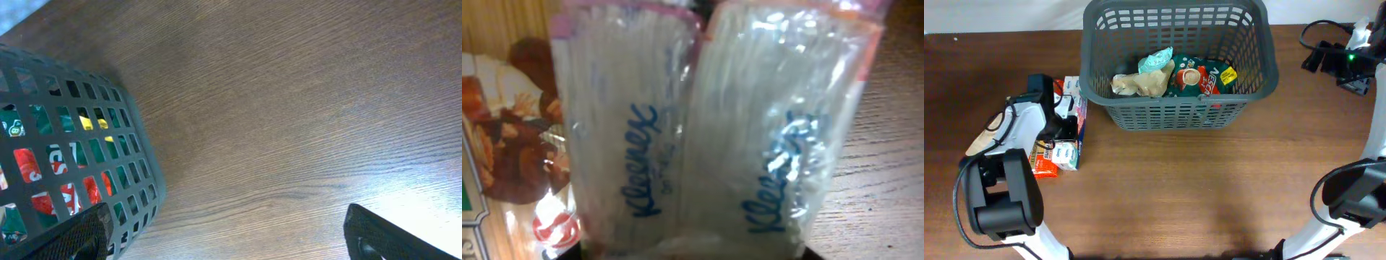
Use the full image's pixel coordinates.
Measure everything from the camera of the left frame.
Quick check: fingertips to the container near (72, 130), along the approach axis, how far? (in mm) 130
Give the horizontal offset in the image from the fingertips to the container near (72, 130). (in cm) left by 15.1
